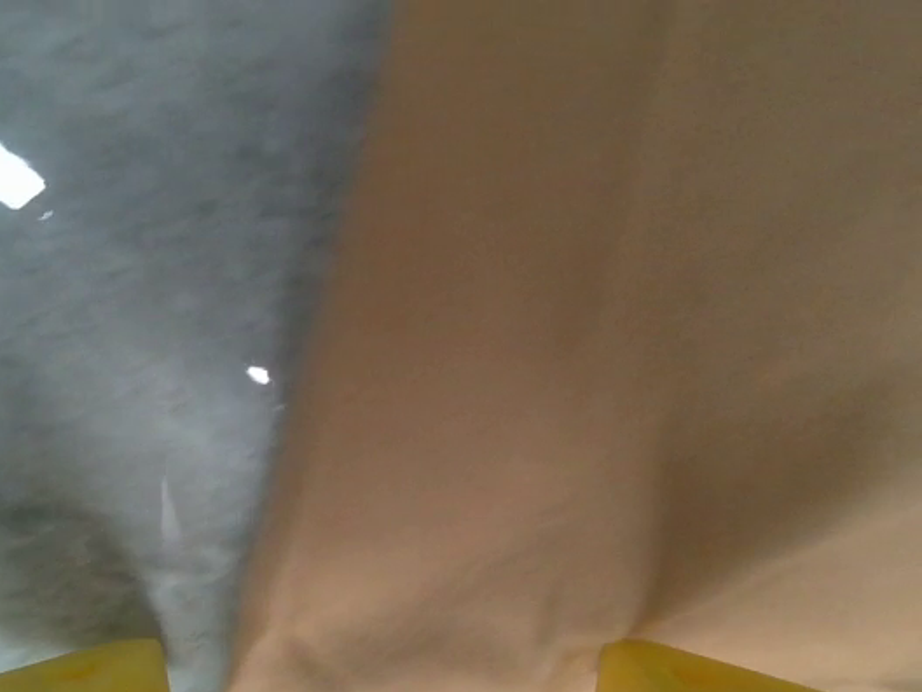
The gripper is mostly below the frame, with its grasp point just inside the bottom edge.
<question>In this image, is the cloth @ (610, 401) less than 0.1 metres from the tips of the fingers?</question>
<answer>yes</answer>
